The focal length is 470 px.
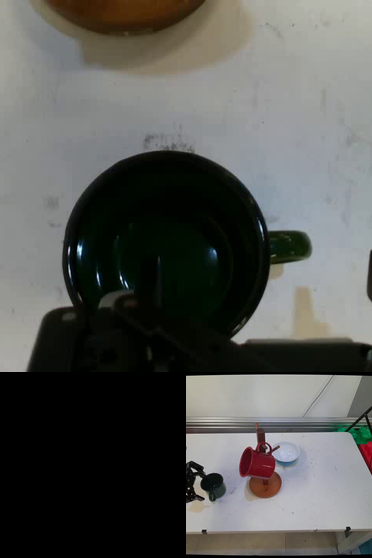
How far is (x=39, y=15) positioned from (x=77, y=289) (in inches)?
7.95

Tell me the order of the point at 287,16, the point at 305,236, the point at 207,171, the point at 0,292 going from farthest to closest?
the point at 287,16, the point at 0,292, the point at 305,236, the point at 207,171

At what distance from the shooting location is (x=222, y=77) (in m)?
0.297

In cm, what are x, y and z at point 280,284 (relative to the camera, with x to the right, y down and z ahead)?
(5.3, 5.6, 26.8)

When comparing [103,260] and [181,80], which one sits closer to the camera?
[103,260]

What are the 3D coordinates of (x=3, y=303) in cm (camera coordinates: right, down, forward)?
(-10.7, 6.9, 27.4)

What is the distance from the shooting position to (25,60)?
1.012 ft

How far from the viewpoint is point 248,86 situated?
295 millimetres

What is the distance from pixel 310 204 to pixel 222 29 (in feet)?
0.412

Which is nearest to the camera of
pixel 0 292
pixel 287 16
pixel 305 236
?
pixel 305 236

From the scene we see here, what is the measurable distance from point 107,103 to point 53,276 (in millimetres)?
112

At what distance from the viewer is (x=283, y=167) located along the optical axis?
0.282 m

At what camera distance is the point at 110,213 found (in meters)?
0.224

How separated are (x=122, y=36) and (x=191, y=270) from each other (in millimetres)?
163

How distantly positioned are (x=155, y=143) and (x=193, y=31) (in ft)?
0.257

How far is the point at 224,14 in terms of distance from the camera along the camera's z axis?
1.006 feet

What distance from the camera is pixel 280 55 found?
0.298 m

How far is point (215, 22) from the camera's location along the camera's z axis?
1.003 ft

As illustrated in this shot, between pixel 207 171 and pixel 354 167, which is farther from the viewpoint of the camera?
pixel 354 167

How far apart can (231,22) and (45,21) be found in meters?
0.124

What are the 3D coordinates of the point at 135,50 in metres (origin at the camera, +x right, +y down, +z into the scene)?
(-0.033, -0.088, 0.305)

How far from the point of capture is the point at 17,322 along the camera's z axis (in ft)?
0.890

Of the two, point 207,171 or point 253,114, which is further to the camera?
point 253,114
